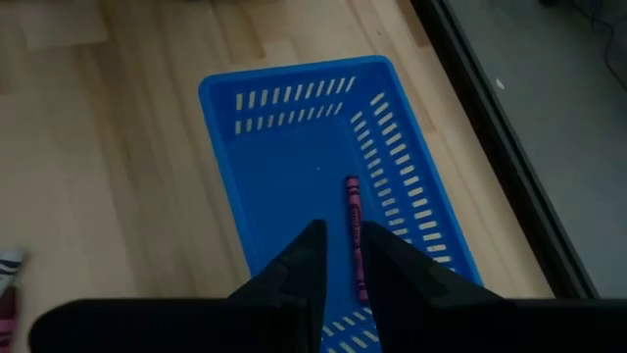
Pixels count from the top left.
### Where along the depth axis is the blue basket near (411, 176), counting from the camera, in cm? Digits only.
19.0

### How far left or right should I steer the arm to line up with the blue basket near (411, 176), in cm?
4.6 right

